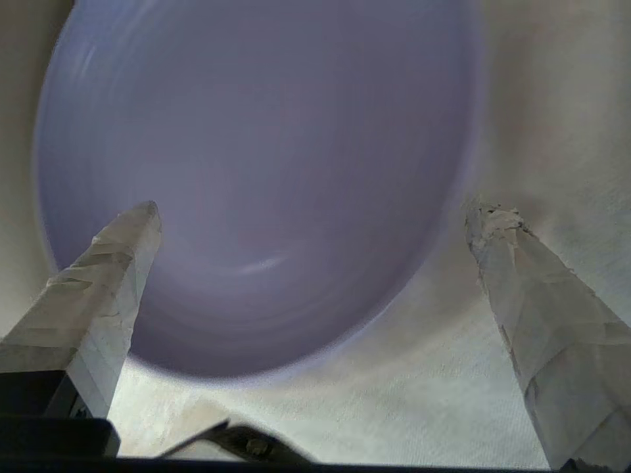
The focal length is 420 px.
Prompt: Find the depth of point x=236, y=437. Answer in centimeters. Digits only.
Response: 46.1

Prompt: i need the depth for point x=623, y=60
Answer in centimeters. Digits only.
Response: 12.1

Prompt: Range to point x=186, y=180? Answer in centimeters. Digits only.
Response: 18.0

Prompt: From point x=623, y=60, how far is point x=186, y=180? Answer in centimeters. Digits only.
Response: 15.3

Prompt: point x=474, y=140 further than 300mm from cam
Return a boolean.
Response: False

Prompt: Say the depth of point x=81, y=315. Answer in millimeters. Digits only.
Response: 79

